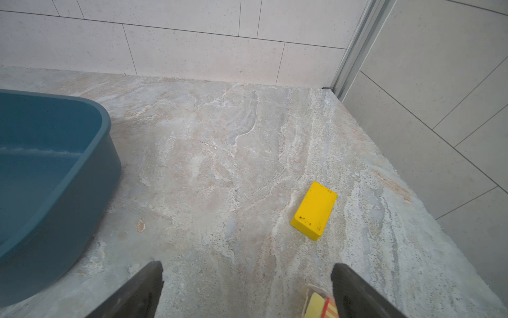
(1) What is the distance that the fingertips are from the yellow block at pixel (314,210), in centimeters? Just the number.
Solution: 12.2
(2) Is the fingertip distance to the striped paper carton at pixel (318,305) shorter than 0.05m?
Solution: No.
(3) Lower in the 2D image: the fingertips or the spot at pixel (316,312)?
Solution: The spot at pixel (316,312).
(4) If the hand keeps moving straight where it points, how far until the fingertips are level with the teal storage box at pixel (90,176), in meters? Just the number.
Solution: 0.061
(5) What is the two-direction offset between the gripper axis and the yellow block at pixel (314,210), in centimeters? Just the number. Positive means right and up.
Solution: (7.2, -3.7)
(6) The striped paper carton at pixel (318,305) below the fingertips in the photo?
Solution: Yes.
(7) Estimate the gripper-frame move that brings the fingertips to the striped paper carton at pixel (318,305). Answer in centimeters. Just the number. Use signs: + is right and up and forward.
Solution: (5.4, -5.9, 1.5)
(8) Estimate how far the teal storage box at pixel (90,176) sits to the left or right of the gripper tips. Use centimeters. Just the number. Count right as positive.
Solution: -12.6
